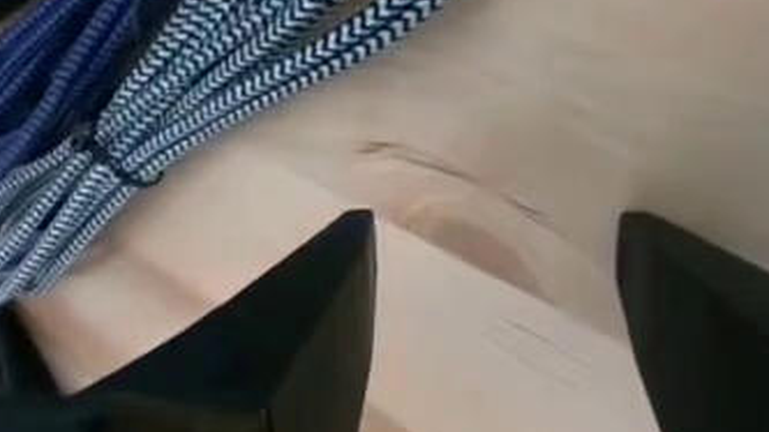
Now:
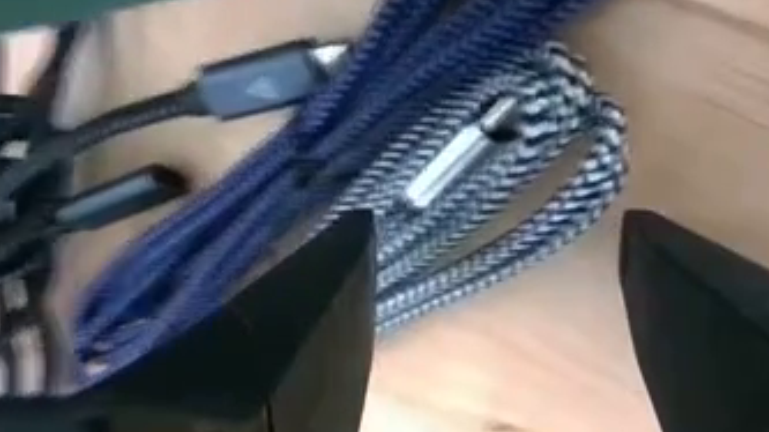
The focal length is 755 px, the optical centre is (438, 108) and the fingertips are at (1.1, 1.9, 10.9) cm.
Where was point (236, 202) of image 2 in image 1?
out of view
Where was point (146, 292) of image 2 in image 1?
[16, 94]
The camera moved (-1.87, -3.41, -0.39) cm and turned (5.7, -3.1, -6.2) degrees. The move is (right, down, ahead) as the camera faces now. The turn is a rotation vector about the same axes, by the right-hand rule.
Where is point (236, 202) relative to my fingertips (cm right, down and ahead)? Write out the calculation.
Match in image 1: out of view, so can't triangulate
Depth ≈ 14.6 cm
Right of the camera = (x − centre x) × depth ÷ focal length = (236 − 438) × 14.6 ÷ 755 = -3.9 cm
Down from the camera = (y − centre y) × depth ÷ focal length = (202 − 108) × 14.6 ÷ 755 = 1.8 cm
Offset = (right, down, depth) − fingertips = (-3.9, 1.8, 14.6) − (1.1, 1.9, 10.9) = (-5.0, -0.1, 3.7) cm
Would the fingertips close on that exact spot? no
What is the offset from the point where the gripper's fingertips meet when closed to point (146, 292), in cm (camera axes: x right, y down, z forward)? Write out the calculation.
Match in image 1: (16, 94)
Lens distortion: small
Corrected for the turn = (16, 94) rotated by (-5.7, 3.1, 6.2) degrees = (68, 126)
Disparity in y = 126 − 292 = -166 px
Pixels from centre = 126 − 108 = 18 px
Depth = (focal length × move down − pixels from centre × move ahead) ÷ disparity = (755 × (-3.41) − 18 × (-0.39)) ÷ (-166) = (-2574.55 − (-7.02)) ÷ (-166) = -2567.53 ÷ (-166) = 15.5 cm
Right of the camera = (x − centre x) × depth ÷ focal length = (146 − 438) × 15.5 ÷ 755 = -6.0 cm
Down from the camera = (y − centre y) × depth ÷ focal length = (292 − 108) × 15.5 ÷ 755 = 3.8 cm
Offset = (right, down, depth) − fingertips = (-6.0, 3.8, 15.5) − (1.1, 1.9, 10.9) = (-7.1, 1.9, 4.6) cm
Would the fingertips close on that exact spot? no
